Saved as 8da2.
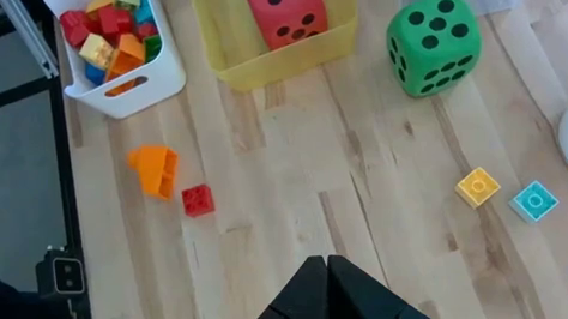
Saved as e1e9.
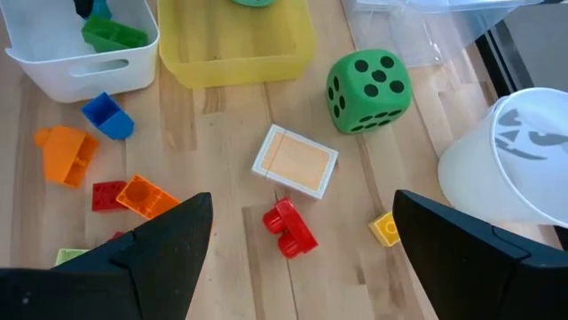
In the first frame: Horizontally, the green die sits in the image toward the right.
